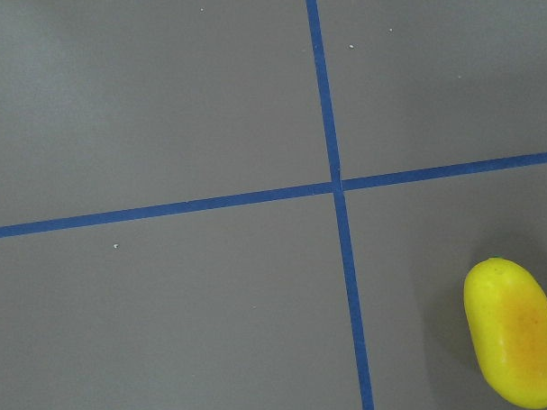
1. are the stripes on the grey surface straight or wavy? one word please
straight
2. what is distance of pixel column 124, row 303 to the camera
38.8cm
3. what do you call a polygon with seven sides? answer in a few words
a heptagon
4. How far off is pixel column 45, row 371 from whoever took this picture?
38.8cm
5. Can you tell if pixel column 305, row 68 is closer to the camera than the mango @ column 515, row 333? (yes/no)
no
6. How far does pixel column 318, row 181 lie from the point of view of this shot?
38.6cm
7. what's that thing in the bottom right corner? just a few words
a smooth yellow mango-like object
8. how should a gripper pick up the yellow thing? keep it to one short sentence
grip it gently across its narrower sides so it doesn't roll or get squashed.
